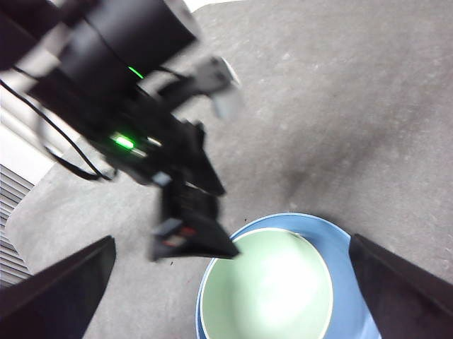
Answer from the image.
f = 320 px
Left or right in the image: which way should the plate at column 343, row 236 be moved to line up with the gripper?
Left
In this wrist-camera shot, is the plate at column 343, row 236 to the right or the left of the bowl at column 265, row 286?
Right
